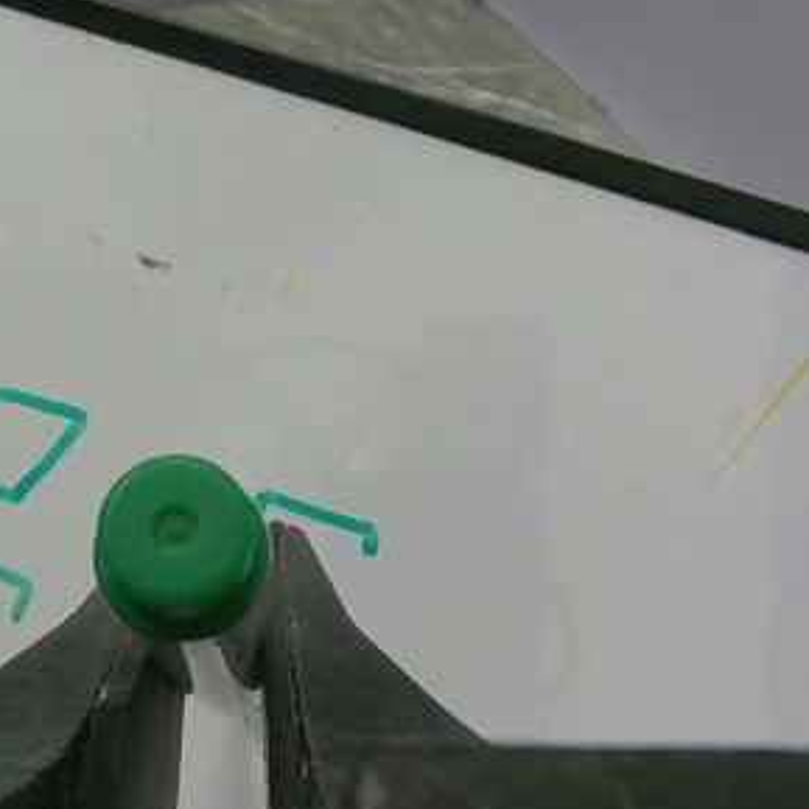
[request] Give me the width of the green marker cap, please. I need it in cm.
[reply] around 1.5 centimeters
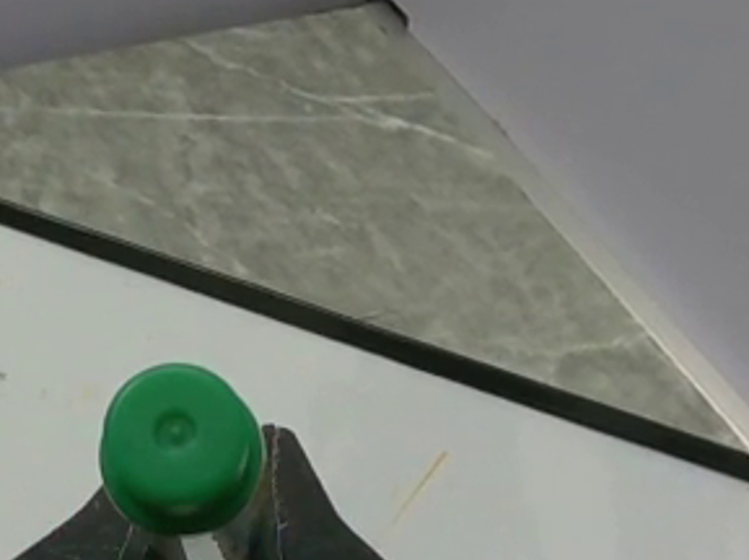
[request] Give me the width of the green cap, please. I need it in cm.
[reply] around 1.4 centimeters
